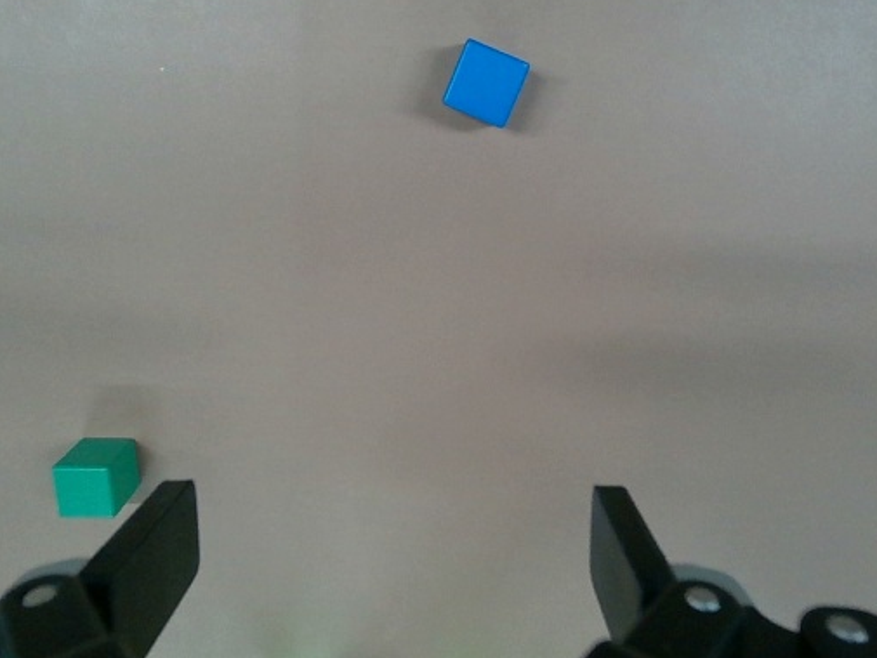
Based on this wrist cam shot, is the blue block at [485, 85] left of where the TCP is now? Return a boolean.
False
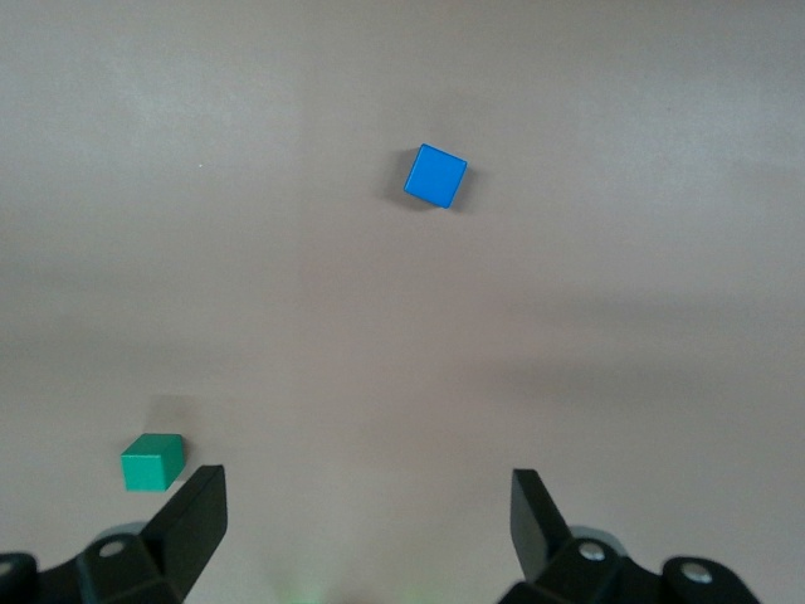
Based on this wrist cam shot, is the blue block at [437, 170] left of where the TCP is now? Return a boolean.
False
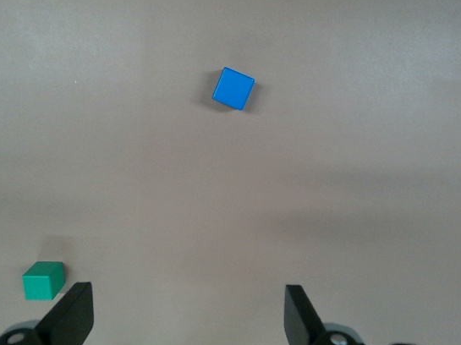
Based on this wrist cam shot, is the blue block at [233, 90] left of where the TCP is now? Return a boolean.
False
